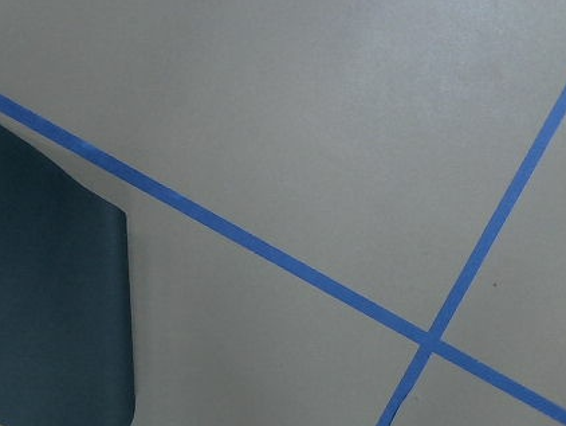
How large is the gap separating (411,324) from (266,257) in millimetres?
111

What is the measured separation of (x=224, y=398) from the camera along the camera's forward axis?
1.364 feet

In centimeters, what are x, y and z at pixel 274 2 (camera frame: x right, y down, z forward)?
(-0.6, -14.1, 41.3)

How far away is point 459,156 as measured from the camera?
0.428 metres

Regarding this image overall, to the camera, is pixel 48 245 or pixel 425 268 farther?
pixel 425 268

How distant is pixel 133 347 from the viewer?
0.408m

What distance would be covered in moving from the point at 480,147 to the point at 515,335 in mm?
134

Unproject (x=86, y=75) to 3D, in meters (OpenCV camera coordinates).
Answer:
(-0.128, -0.089, 0.401)

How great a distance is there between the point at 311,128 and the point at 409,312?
14.3 centimetres

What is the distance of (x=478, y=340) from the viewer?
433 millimetres

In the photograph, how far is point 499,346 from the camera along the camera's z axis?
435 millimetres

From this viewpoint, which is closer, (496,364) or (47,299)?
(47,299)

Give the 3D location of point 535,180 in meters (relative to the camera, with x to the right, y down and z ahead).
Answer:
(0.177, -0.023, 0.434)

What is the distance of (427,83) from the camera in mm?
425

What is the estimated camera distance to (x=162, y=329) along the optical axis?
41.1 cm

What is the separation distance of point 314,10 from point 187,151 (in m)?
0.128

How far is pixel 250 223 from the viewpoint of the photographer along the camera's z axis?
16.32 inches

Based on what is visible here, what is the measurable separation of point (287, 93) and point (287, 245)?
0.102 meters

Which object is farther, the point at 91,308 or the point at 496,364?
the point at 496,364

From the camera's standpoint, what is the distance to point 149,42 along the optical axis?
405 millimetres

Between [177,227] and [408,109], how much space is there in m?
0.176
